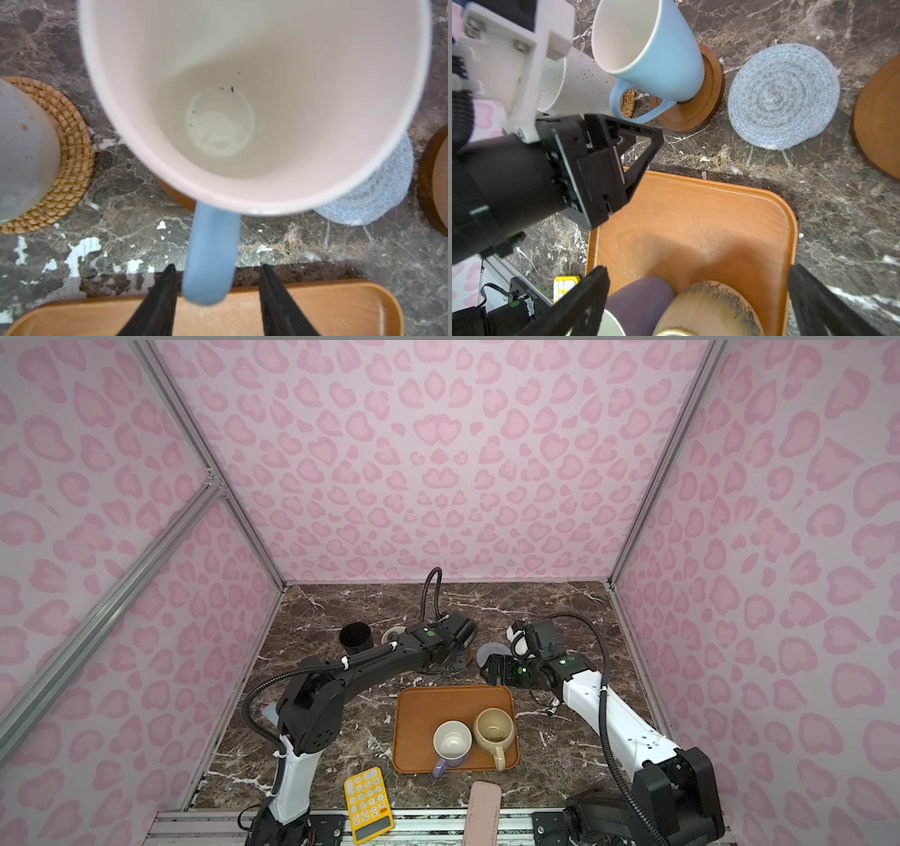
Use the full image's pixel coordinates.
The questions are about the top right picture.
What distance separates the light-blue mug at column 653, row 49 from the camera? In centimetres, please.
15.0 centimetres
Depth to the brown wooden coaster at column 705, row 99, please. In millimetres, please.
236 millimetres
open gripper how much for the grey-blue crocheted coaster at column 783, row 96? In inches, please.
4.3 inches
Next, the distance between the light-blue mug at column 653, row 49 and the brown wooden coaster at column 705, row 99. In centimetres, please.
9.8 centimetres
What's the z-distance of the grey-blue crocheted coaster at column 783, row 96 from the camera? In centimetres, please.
19.8 centimetres
